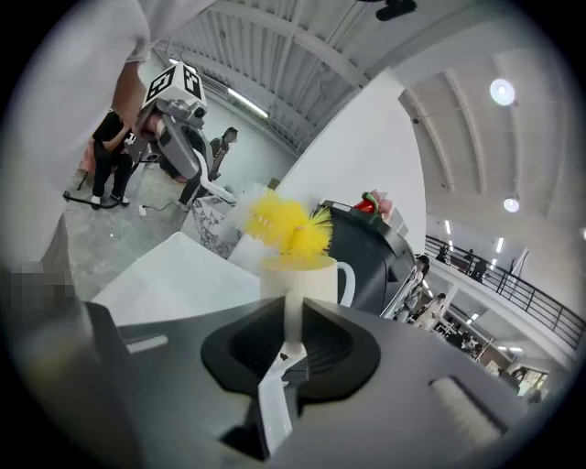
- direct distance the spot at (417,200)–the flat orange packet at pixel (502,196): Not in this picture
- depth order the tuft at pixel (288,224) vs the spot at (355,291) - farther: The spot at (355,291)
